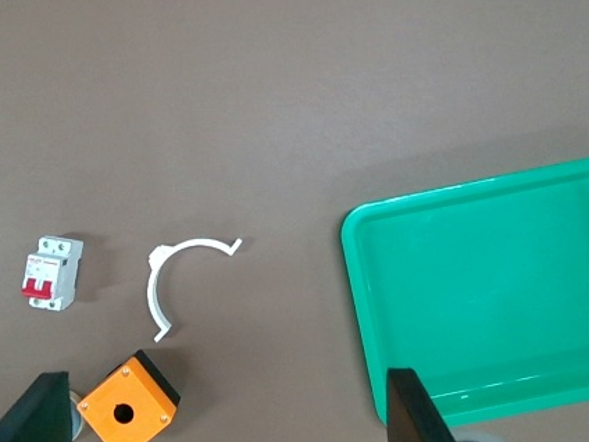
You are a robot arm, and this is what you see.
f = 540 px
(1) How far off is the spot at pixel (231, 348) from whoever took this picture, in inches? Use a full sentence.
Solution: The estimated depth of the spot at pixel (231, 348) from the camera is 25.1 in.
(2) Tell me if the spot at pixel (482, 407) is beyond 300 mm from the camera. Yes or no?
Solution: yes
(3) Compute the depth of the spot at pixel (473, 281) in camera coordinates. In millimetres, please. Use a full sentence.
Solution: The spot at pixel (473, 281) appears at a camera distance of 639 mm.
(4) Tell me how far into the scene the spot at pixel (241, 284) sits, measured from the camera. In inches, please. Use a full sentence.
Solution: The estimated depth of the spot at pixel (241, 284) from the camera is 24.9 in.
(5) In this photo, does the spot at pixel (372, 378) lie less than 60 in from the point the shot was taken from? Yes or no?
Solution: yes
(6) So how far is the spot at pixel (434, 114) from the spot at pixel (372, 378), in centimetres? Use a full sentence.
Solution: Taking depth into account, the spot at pixel (434, 114) and the spot at pixel (372, 378) are 31.0 cm apart.
